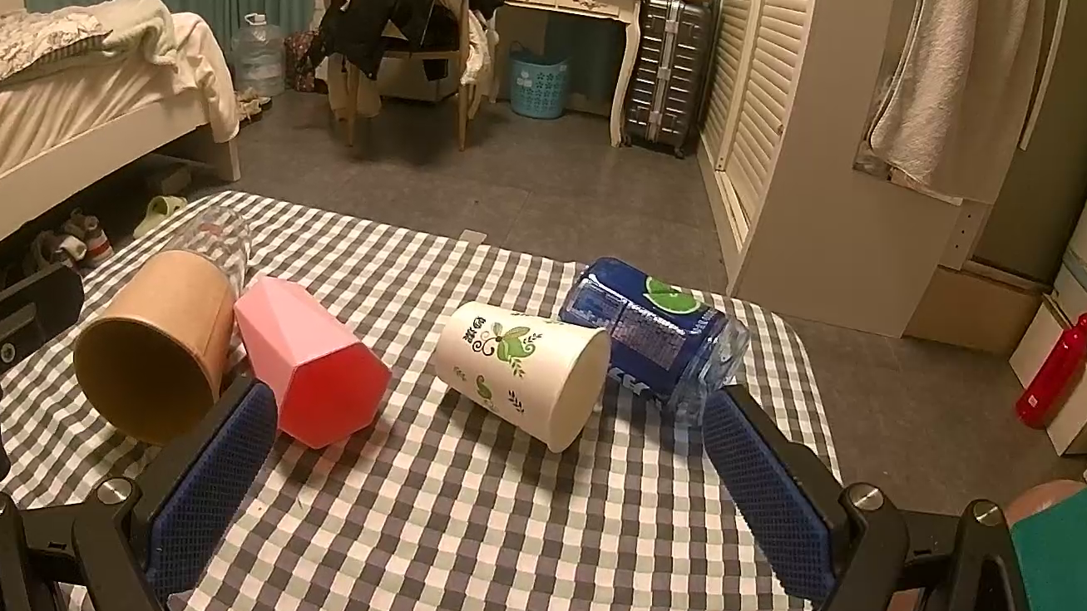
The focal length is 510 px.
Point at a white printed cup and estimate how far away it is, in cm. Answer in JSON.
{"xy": [541, 373], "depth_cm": 24.2}
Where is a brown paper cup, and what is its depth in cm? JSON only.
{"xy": [148, 362], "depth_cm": 25.7}
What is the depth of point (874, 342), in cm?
115.9
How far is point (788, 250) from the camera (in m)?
1.165
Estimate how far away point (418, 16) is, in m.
1.477
